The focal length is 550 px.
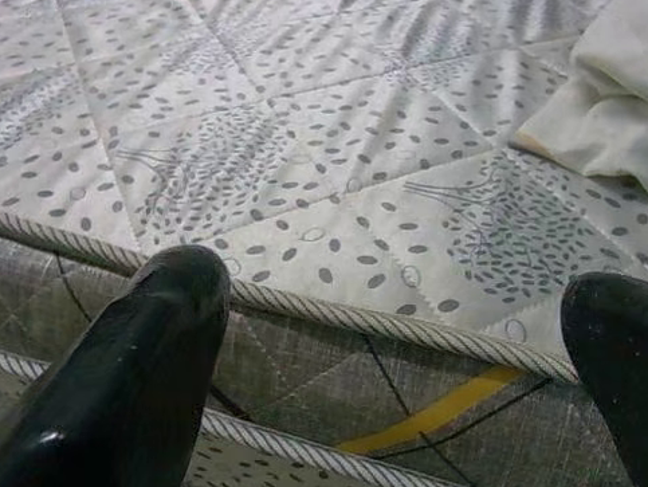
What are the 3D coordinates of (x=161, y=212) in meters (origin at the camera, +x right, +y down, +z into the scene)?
(-0.078, -0.015, 0.271)

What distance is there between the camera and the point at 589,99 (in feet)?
0.935

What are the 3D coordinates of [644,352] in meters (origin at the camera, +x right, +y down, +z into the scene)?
(0.045, 0.015, 0.072)

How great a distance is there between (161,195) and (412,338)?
148 mm

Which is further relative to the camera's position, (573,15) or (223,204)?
(573,15)

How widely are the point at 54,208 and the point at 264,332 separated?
12.8 centimetres

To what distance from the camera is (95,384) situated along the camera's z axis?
0.062 meters

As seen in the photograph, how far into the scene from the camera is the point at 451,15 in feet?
1.413

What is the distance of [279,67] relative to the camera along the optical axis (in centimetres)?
37.2

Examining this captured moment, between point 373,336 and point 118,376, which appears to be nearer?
point 118,376

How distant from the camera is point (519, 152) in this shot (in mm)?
301

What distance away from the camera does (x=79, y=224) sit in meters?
0.268

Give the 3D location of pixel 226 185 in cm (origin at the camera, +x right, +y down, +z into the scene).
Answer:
(-5.0, -2.9, 28.4)

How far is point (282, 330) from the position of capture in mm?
231

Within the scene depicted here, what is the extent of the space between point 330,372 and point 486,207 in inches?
4.44

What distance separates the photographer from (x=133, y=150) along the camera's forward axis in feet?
1.010

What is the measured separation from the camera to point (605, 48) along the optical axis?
0.257 meters

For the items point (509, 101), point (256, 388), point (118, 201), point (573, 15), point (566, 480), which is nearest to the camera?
point (566, 480)

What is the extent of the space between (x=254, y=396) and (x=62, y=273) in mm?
104

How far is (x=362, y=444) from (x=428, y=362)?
0.167ft

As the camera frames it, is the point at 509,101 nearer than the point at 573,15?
Yes

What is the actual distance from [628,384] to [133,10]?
46.9cm

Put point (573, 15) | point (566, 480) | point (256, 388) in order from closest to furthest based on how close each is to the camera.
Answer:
point (566, 480) → point (256, 388) → point (573, 15)
